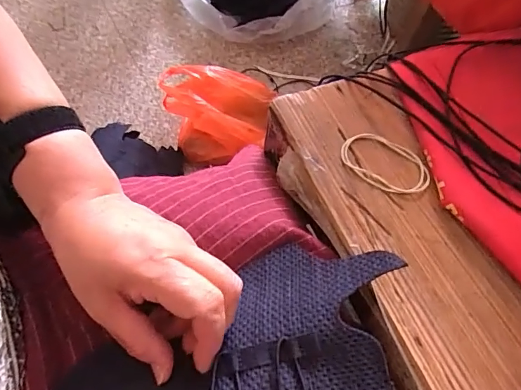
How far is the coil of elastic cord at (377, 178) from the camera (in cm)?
35.0
